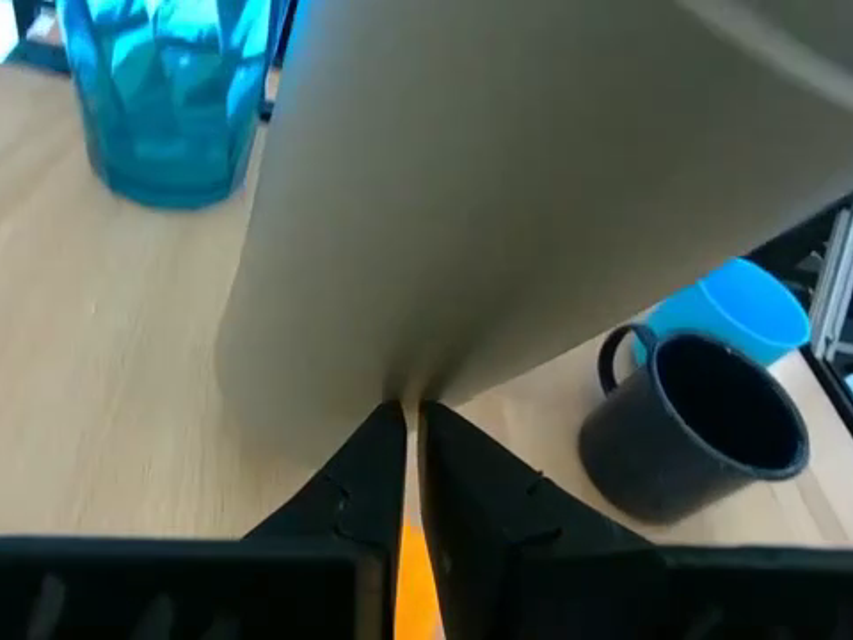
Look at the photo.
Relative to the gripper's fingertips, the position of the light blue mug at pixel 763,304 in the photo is higher.
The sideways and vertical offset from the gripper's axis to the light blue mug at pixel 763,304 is 29.2 cm to the right and 7.6 cm down.
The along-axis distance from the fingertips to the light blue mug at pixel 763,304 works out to 31.2 cm.
